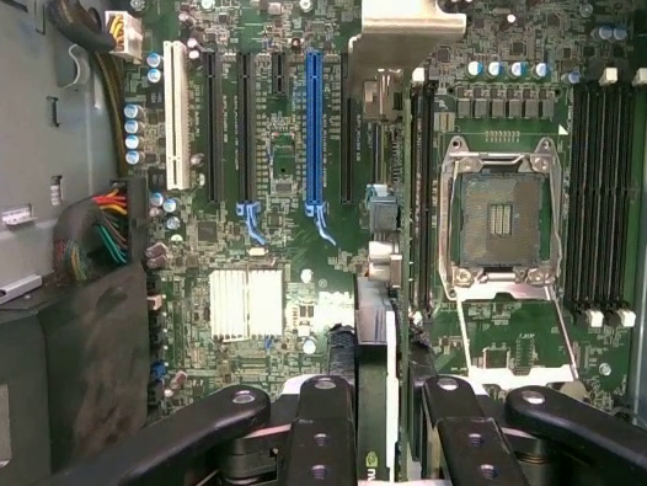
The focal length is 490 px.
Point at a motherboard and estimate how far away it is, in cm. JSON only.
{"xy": [274, 179], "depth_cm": 29.8}
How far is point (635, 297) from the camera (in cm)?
31.0
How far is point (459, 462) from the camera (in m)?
0.08
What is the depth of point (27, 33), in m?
0.21
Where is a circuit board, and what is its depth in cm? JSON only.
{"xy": [263, 23], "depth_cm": 29.0}
